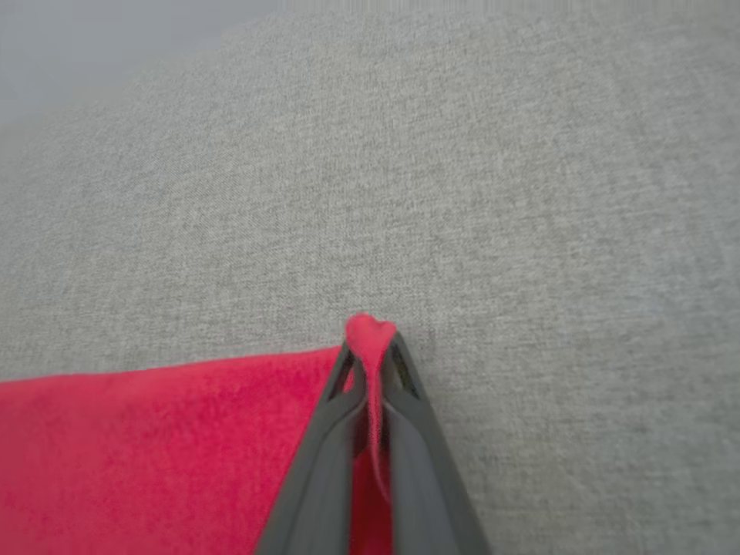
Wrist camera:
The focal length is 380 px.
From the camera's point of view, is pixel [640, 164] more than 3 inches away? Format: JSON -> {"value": true}
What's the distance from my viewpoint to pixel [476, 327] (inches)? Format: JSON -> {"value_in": 3.8}
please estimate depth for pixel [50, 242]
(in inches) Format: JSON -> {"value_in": 6.9}
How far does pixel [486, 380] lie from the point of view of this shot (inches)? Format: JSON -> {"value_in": 3.5}
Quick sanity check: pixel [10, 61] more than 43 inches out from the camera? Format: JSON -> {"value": false}
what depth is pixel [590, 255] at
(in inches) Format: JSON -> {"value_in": 3.8}
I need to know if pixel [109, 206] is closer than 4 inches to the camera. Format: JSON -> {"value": false}
